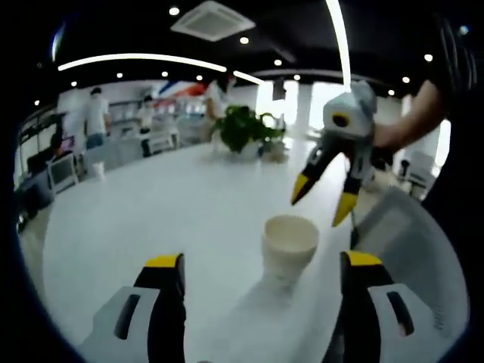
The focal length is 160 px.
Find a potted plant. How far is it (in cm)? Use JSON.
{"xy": [243, 128], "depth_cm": 75.4}
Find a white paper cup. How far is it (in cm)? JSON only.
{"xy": [290, 237], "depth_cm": 20.8}
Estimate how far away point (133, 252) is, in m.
0.24
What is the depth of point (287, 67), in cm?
382.5
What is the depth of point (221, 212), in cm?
41.5
